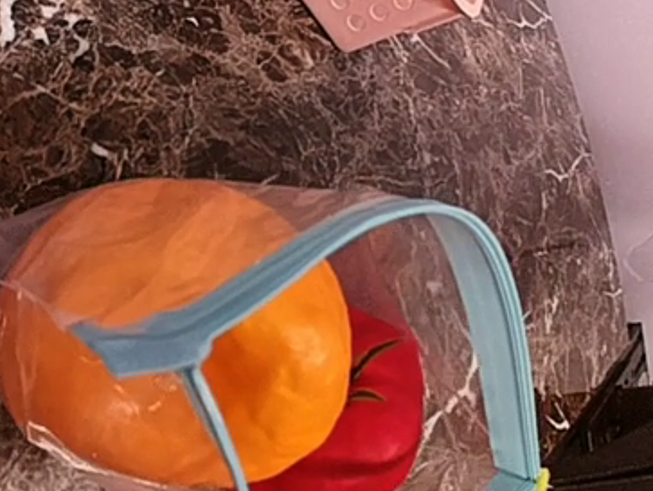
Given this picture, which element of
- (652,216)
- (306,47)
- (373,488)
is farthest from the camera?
(652,216)

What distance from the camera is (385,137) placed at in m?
0.348

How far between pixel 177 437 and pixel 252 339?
2.5cm

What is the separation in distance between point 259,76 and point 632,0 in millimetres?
654

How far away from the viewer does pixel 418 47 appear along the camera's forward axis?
402mm

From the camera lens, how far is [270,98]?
0.280 meters

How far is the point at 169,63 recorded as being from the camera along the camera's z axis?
0.237 m

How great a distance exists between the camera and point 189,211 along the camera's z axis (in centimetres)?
12.3

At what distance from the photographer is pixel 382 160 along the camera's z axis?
1.117 feet

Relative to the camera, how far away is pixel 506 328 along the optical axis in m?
0.141

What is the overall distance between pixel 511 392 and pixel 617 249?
71.1 centimetres

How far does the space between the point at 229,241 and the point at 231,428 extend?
0.129 feet

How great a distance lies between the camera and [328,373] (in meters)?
0.127

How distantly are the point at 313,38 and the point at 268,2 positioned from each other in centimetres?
3.3

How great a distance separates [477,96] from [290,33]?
0.691 feet

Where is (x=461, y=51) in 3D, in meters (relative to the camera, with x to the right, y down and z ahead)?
(0.108, -0.148, 0.457)

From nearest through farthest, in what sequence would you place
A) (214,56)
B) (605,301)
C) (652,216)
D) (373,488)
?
1. (373,488)
2. (214,56)
3. (605,301)
4. (652,216)

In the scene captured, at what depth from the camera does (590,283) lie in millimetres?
607

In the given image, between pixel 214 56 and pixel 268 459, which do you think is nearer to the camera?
pixel 268 459

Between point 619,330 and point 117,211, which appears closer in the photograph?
point 117,211

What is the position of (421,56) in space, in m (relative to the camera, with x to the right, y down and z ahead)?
(0.067, -0.127, 0.404)

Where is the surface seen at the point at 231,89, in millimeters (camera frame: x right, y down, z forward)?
(-41, -68, 262)

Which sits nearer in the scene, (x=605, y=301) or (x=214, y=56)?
(x=214, y=56)
